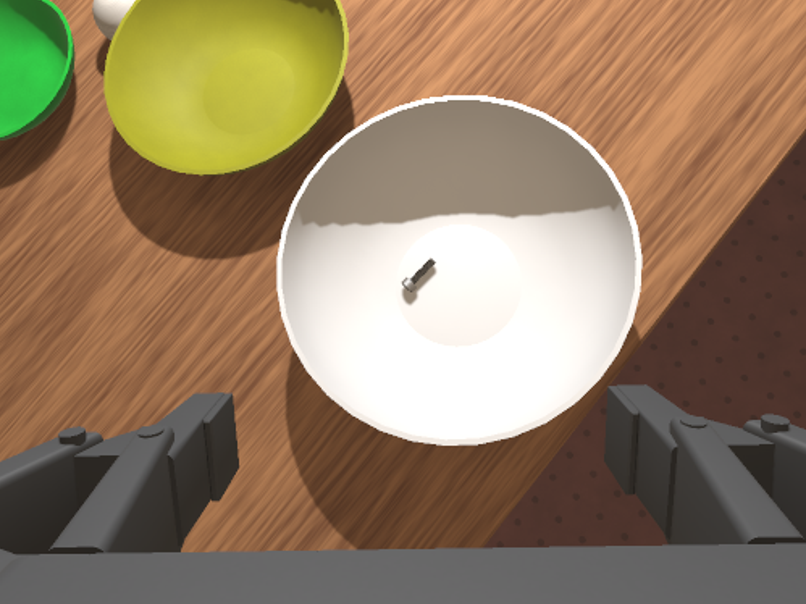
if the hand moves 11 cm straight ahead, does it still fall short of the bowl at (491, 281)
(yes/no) yes
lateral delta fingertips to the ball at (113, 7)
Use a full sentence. The side-to-side move that centers the gripper on the ball at (113, 7) is 21.7 cm to the left.
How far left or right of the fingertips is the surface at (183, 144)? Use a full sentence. Laterally, the surface at (183, 144) lies away from the gripper tips by 16.5 cm to the left.
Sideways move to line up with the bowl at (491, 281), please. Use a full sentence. Seen from the wrist camera, the bowl at (491, 281) is offset from the fingertips by 4.7 cm to the right.
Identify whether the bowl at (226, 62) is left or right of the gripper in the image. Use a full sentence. In the photo, the bowl at (226, 62) is found to the left of the gripper.
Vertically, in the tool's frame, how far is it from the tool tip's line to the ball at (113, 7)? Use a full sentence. Relative to where the jaws point in the wrist view, the ball at (113, 7) is 17.3 cm up.
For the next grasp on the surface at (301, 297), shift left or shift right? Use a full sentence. The lateral correction needed for the surface at (301, 297) is to the left.
